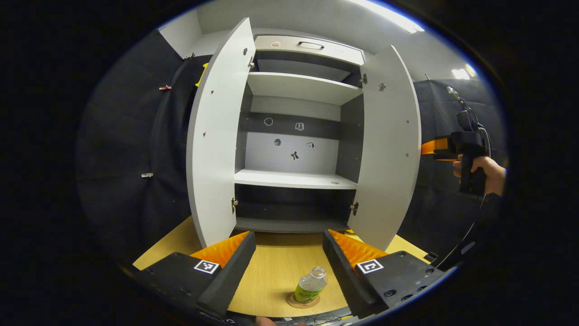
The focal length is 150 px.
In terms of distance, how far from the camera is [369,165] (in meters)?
0.453

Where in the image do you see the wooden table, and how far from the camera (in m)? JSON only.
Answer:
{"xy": [276, 271], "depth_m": 0.381}

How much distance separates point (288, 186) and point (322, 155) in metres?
0.379

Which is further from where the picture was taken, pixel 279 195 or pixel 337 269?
pixel 279 195

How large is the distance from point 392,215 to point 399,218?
0.031 meters

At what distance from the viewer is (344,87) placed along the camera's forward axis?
0.502 m

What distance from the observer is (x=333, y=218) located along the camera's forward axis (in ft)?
2.000

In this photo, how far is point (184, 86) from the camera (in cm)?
74.1

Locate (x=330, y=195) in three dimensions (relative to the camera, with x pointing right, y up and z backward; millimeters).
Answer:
(231, -189, -751)

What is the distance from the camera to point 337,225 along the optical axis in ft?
1.744

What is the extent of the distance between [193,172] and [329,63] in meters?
0.736

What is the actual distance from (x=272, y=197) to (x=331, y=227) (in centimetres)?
34.5

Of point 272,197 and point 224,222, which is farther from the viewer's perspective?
point 272,197

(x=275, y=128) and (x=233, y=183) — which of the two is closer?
(x=233, y=183)

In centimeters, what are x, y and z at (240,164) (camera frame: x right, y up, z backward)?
(-22.2, 0.2, -64.6)

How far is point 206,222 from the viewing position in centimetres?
25.2

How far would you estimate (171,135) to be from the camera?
0.777 meters

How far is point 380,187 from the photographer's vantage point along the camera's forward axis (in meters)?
0.385
